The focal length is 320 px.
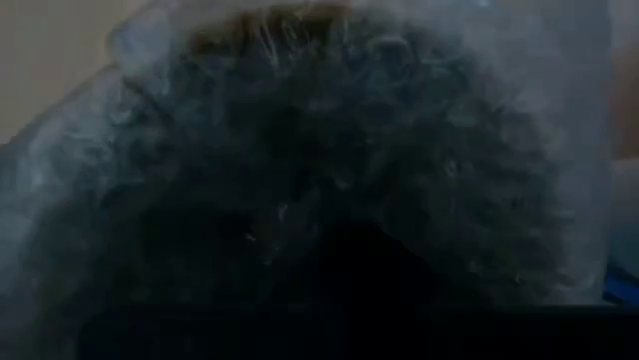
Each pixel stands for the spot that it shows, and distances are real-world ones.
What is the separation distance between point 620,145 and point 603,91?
3.1 cm

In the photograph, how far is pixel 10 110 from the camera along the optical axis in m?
0.18

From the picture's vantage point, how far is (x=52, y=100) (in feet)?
0.58

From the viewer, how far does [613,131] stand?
0.18 metres

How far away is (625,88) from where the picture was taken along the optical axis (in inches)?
7.14

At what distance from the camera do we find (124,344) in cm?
3.5

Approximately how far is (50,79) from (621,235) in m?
0.30

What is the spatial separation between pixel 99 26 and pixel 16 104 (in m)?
0.06

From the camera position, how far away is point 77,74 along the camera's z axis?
179 millimetres

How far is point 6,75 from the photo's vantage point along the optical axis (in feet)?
0.58

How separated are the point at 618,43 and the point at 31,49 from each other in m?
0.33

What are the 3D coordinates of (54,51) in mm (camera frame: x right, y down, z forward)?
(-150, -73, 180)

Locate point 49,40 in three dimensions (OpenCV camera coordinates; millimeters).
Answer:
(-154, -80, 181)

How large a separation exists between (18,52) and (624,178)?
324 mm

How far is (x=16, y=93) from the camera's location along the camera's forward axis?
177 millimetres

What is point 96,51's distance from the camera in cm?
18.0

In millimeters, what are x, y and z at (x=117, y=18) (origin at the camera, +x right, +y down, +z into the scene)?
(-116, -93, 183)
